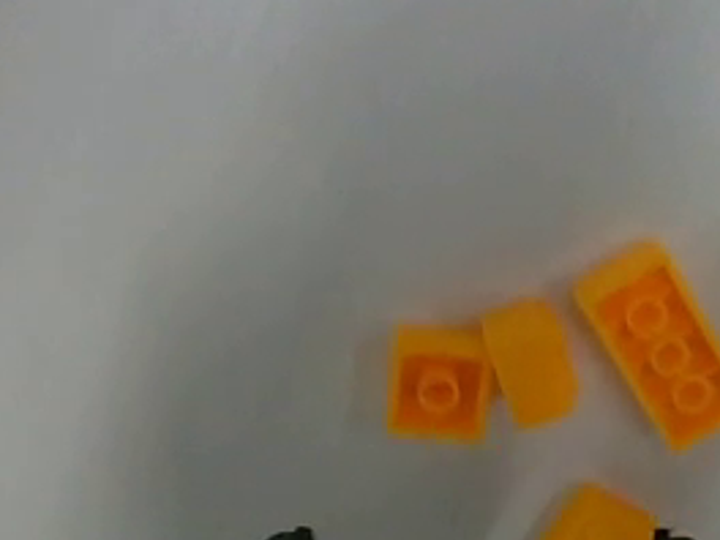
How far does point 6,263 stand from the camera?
0.576ft

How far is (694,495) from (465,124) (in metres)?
0.08

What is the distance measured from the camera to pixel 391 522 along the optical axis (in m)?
0.18

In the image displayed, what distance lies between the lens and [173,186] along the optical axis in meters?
0.17

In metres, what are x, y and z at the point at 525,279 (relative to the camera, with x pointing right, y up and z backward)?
(0.026, -0.001, -0.171)

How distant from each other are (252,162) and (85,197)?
2.6cm

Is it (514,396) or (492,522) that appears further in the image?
(492,522)

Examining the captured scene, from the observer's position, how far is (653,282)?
0.17 meters

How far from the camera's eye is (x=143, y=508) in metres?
0.19

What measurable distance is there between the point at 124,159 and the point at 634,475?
0.319 feet

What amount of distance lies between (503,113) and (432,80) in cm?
1.2

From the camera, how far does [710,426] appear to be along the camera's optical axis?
0.549 feet

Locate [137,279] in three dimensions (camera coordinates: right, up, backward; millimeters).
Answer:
(-34, -2, -175)

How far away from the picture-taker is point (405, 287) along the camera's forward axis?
17.3 centimetres

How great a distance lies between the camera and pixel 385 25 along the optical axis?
16.3 centimetres

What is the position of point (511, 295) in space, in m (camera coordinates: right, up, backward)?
(0.024, -0.004, -0.172)

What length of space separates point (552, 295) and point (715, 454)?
0.137 ft

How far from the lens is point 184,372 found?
179 mm
